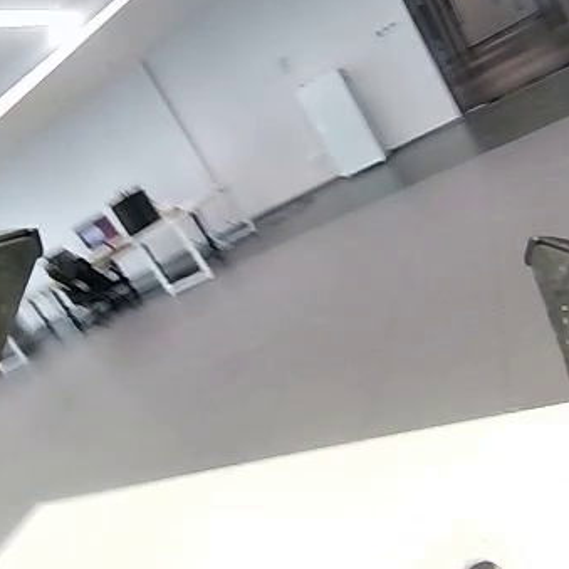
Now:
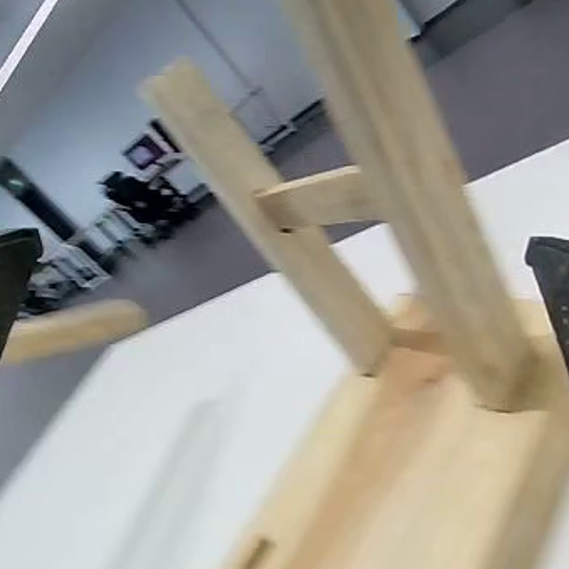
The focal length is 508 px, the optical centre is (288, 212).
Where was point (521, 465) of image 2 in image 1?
out of view
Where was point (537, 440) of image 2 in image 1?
out of view
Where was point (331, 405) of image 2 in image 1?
out of view
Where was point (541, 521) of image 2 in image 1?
out of view
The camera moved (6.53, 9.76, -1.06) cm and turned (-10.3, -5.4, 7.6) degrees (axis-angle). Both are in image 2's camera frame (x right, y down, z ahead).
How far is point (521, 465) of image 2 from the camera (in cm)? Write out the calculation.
Match in image 1: out of view, so can't triangulate
Depth by eye ≈ 20.2 cm
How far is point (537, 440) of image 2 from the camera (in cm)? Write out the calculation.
Match in image 1: out of view, so can't triangulate
Depth by eye ≈ 20.7 cm
